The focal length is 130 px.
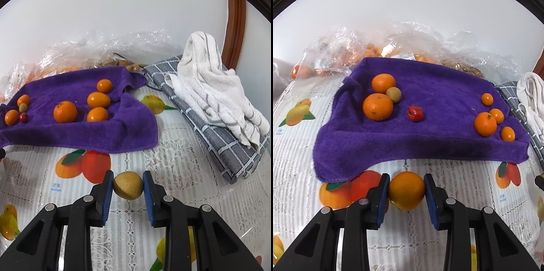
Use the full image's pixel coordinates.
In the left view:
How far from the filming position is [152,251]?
0.312 feet

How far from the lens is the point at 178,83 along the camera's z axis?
0.218 m

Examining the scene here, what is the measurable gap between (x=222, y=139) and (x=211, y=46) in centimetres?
18.1

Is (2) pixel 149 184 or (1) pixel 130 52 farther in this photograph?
(1) pixel 130 52

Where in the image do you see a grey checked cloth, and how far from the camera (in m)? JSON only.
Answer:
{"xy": [227, 141], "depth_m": 0.162}

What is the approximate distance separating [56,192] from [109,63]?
0.336 metres

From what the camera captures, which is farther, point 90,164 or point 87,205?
point 90,164

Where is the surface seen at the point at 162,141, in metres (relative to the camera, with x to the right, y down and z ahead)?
(0.041, 0.009, 0.191)

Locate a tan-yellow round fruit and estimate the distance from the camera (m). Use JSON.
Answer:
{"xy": [128, 185], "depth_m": 0.096}

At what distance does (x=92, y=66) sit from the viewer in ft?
1.048

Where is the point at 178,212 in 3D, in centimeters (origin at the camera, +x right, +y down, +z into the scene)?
(2.5, 4.3, 6.0)

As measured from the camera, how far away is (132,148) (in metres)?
0.176

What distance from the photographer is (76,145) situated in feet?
0.571

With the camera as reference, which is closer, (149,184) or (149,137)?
(149,184)

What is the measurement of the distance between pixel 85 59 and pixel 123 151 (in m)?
0.316

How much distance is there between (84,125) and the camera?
15.9cm

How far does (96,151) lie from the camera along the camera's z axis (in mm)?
176

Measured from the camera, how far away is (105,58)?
0.313 metres

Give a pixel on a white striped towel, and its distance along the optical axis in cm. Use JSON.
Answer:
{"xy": [215, 92], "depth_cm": 17.9}

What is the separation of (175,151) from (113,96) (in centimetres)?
15.0
